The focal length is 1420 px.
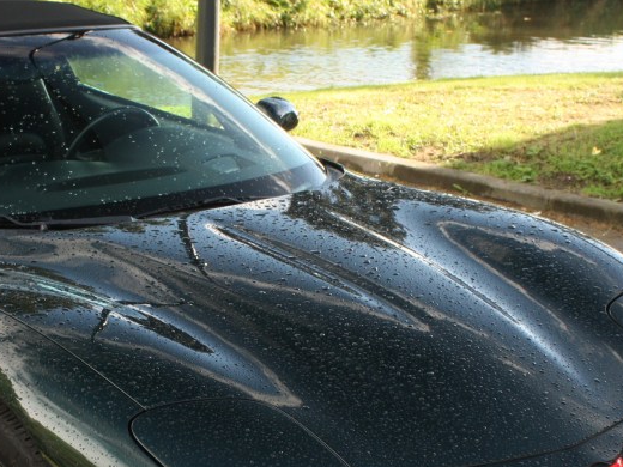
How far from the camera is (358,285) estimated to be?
143 inches

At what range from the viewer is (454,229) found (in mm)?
4151

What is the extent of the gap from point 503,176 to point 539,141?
1034 millimetres

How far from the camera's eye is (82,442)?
9.55 feet

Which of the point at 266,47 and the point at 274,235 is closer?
the point at 274,235

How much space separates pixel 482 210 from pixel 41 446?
6.15ft

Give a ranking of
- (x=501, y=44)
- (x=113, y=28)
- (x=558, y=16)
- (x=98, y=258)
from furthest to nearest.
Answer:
(x=558, y=16)
(x=501, y=44)
(x=113, y=28)
(x=98, y=258)

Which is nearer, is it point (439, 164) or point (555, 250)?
point (555, 250)

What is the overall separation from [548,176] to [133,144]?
4.63 meters

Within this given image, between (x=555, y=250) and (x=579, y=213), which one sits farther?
(x=579, y=213)

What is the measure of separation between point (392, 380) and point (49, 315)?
2.67 feet

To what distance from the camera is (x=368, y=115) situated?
34.4ft

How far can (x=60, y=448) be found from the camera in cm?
293

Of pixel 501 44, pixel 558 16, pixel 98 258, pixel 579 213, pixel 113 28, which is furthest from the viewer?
pixel 558 16

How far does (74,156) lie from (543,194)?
4362 mm

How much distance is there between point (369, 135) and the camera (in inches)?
380

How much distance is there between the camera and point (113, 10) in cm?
2003

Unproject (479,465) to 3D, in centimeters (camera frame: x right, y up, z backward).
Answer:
(35, -48, -296)

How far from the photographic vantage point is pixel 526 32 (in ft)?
68.7

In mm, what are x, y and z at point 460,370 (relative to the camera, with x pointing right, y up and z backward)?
(338, -314, -3269)

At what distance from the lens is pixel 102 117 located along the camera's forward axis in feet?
14.2

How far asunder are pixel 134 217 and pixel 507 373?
3.93 feet

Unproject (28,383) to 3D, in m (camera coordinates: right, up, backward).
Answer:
(-0.62, -0.33, -3.07)
